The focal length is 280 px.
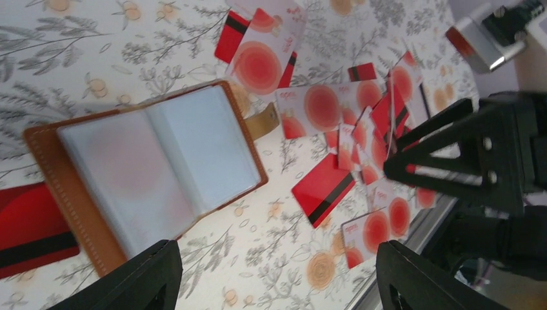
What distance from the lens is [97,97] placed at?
0.204 meters

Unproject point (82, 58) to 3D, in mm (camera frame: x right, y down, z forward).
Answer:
(-140, -70, 201)

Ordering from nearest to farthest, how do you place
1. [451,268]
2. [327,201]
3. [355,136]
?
[327,201] < [355,136] < [451,268]

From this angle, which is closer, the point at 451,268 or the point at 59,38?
the point at 59,38

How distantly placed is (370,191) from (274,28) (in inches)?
8.90

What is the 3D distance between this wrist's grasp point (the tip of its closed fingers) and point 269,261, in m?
0.190

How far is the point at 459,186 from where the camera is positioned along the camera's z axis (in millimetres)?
180

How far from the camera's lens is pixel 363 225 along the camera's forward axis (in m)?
0.342

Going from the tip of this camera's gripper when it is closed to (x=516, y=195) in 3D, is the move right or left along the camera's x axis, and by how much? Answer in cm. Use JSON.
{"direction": "right", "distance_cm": 13.9}

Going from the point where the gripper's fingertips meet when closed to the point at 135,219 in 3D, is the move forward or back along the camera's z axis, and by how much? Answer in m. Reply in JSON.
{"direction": "forward", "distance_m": 0.085}

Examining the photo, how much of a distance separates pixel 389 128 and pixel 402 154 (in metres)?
0.200

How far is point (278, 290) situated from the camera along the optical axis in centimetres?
27.4

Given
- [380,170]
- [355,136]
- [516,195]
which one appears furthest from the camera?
[380,170]

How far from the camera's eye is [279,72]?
0.961ft

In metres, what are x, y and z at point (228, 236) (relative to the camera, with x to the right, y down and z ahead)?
(-0.041, 0.074, 0.251)

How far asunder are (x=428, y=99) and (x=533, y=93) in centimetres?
30.4

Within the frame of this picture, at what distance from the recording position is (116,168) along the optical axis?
178 millimetres

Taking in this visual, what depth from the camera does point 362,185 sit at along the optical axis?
35.0 cm

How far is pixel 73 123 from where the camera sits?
16.8 cm

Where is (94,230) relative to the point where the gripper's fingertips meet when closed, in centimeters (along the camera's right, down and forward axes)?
(-10.9, 1.1, 6.9)

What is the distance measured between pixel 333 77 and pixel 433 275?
30.2 cm

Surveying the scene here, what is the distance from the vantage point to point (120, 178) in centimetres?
17.8

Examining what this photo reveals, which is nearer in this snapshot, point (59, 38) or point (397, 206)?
point (59, 38)

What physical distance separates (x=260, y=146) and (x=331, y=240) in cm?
13.7

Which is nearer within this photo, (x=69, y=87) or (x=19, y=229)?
(x=19, y=229)

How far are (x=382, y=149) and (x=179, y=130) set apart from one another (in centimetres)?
26.5

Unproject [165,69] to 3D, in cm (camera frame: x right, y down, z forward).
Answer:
(-9.1, -7.1, 23.2)
